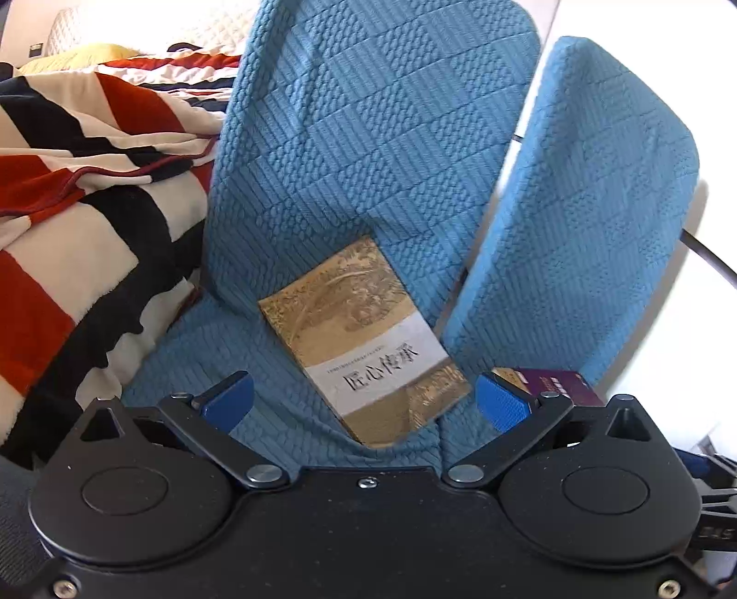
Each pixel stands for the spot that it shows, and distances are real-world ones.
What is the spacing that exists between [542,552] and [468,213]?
0.44 m

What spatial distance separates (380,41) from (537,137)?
0.774 ft

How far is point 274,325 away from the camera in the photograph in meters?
0.46

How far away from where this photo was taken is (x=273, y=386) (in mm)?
387

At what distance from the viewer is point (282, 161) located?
41.7cm

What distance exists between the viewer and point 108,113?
1.245 ft

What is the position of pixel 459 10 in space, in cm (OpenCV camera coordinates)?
(11.9, -36.2, 31.8)

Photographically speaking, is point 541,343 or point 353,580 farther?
point 541,343

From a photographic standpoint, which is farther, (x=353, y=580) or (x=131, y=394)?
(x=131, y=394)

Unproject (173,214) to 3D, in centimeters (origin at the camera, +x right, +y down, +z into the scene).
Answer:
(-26.1, -10.7, 40.4)

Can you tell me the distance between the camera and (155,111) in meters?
0.44

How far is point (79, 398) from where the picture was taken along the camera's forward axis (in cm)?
22.9

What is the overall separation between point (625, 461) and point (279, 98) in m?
0.46

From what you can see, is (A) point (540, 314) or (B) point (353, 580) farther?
(A) point (540, 314)

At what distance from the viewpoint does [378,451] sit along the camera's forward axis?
1.164 ft

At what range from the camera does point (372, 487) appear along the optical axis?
0.190 ft

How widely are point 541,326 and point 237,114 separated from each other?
0.55m
